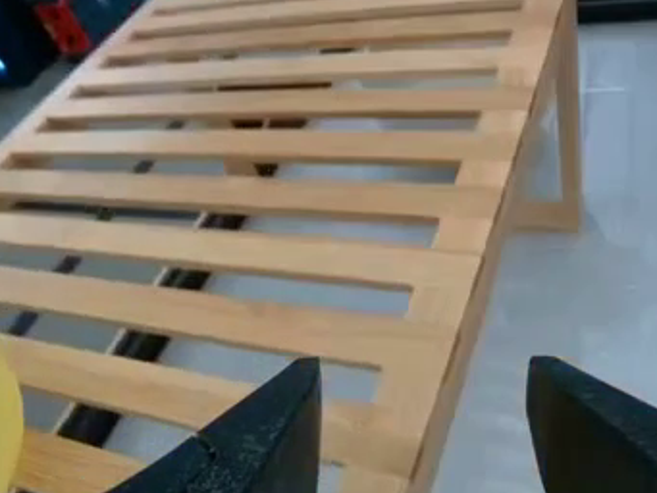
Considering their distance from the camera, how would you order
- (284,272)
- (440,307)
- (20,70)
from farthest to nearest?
(20,70) → (284,272) → (440,307)

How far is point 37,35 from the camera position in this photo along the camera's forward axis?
9.559 ft

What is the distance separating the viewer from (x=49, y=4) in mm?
2741

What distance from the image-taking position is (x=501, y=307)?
1.263 ft

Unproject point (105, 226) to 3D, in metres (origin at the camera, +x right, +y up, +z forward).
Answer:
(-0.087, 0.008, 0.250)

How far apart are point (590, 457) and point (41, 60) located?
328.7cm

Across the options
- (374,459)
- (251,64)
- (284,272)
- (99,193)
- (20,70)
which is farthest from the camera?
(20,70)

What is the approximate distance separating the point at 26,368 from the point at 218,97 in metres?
0.145

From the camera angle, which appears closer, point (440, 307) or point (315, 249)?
point (440, 307)

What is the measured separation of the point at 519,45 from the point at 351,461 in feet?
0.609

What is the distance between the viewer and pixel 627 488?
70mm

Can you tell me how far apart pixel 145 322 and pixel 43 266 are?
0.219ft

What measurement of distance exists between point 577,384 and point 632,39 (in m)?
0.546

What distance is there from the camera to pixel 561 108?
0.350 metres

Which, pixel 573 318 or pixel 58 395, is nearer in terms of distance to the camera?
pixel 58 395

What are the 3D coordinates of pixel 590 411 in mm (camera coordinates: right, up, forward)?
(35, -22, 79)

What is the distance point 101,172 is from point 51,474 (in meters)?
0.150

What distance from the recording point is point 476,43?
0.279m

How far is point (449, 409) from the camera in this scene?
0.168m

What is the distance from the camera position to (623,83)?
502 mm

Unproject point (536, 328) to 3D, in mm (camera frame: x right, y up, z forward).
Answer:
(126, -49, 366)

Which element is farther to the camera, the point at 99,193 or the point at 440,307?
the point at 99,193

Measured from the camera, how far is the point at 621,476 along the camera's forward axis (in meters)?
0.071
